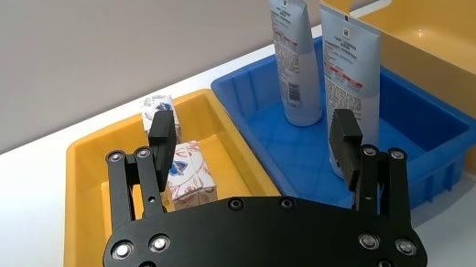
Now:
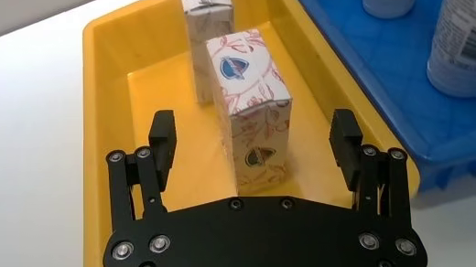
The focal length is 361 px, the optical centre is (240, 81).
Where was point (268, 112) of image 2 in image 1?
[200, 196]
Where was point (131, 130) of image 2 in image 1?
[102, 231]
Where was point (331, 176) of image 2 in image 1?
hidden
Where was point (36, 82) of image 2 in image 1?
[18, 198]
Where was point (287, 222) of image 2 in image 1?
on the gripper
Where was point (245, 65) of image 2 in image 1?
[185, 165]
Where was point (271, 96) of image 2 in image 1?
[201, 185]
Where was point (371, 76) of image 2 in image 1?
[277, 168]
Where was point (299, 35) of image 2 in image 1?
[232, 143]
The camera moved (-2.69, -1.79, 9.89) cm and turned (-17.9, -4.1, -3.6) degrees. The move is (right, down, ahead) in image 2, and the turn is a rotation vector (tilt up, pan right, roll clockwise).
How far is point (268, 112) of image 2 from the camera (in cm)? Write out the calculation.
Same point in image 1: (200, 196)
Lens distortion: small
With the camera's turn undone = (200, 196) rotated by (17.9, 4.1, 3.6) degrees = (224, 78)
Disparity in x = 224 − 268 = -44 px
Pixels from centre = 224 − 240 = -16 px
Depth = (focal length × move right − pixels from centre × move ahead) ÷ disparity = (361 × (-2.69) − (-16) × 9.89) ÷ (-44) = (-971.09 − (-158.24)) ÷ (-44) = -812.85 ÷ (-44) = 18.5 cm
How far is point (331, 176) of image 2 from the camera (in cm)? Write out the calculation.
Same point in image 1: hidden, so can't triangulate
Depth by eye ≈ 25.9 cm
